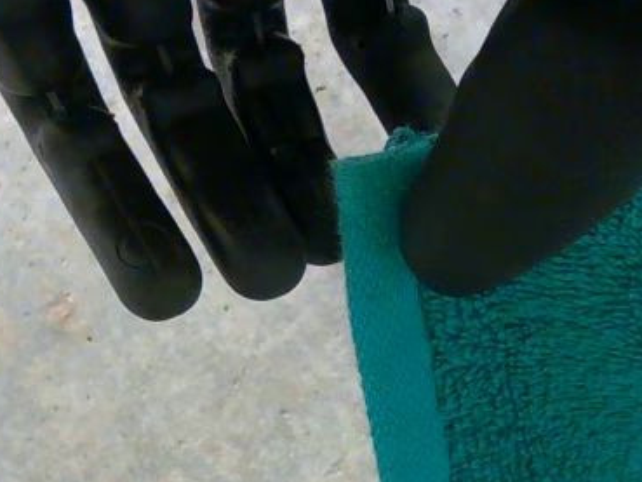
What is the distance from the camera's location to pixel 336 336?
2.088 feet

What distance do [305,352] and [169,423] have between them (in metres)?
0.137

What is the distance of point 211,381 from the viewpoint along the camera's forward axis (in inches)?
24.01

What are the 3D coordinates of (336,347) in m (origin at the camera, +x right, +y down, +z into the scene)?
(0.015, 0.100, 0.634)

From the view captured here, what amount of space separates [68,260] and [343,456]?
12.03 inches

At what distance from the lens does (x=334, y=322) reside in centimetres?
63.9

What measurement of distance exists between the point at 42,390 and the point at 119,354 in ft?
0.233

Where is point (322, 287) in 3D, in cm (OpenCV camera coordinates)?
(0.2, 4.5, 64.6)

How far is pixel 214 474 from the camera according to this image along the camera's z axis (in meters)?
0.590

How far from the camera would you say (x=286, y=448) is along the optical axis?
0.604 meters

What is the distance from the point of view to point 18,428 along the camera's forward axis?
57.8cm

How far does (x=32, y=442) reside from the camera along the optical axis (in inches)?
22.70

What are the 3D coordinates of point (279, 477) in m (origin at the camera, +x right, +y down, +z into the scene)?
(-0.038, 0.213, 0.597)

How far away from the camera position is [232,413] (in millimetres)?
606

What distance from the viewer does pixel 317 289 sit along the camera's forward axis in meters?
0.645
